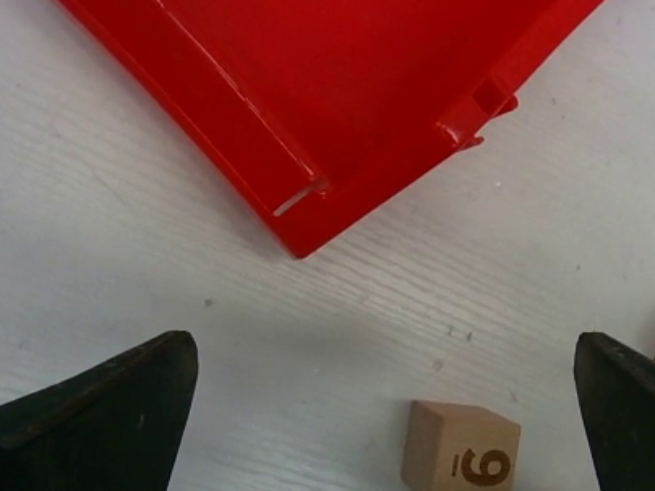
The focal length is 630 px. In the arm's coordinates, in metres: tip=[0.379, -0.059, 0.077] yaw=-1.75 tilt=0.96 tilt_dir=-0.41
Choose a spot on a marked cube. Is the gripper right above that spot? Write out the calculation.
Marked cube: at (462, 446)
Spot straight below the gripper: (319, 360)
Gap right in the picture ≈ 0.042 m
Gap up in the picture ≈ -0.027 m
Picture right, in the arm's axes = (cos(yaw), sin(yaw)) = (cos(-1.75), sin(-1.75)) = (-0.178, -0.984)
Picture up, in the arm's axes = (-sin(yaw), cos(yaw)) = (0.984, -0.178)
Move = gap right · picture right + gap up · picture up = 0.042 · (-0.178, -0.984) + (-0.027) · (0.984, -0.178) = (-0.034, -0.037) m
Goal = tip + move = (0.379, -0.059) + (-0.034, -0.037) = (0.345, -0.096) m
Length of the move = √((-0.034)² + (-0.037)²) = 0.050 m
Lined up (within 0.02 m)? 0.050 ≥ 0.02, so no
